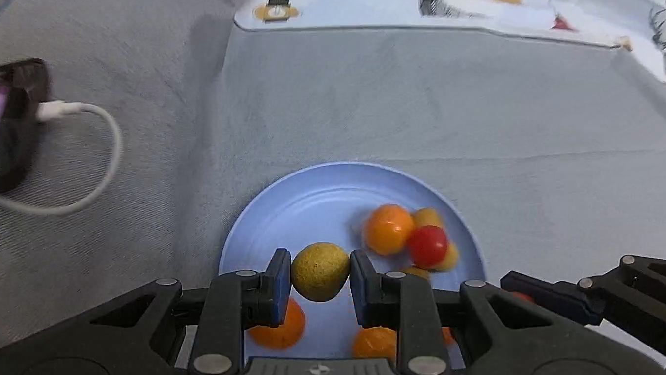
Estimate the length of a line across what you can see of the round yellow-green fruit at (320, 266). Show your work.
Physical size ≈ 2.3 cm
Endpoints: (317, 302), (323, 242)
Size in the image = √((323 - 317)² + (302 - 242)²) = 60 px
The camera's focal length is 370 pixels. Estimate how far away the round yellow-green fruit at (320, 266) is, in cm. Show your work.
Depth = focal length · physical size / size in the image = 370 · 2.3 / 60 = 14.2 cm
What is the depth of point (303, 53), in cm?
41.0
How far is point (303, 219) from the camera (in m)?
0.280
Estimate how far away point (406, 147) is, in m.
0.347
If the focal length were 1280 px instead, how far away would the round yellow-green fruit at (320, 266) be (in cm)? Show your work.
Depth = focal length · physical size / size in the image = 1280 · 2.3 / 60 = 49.1 cm
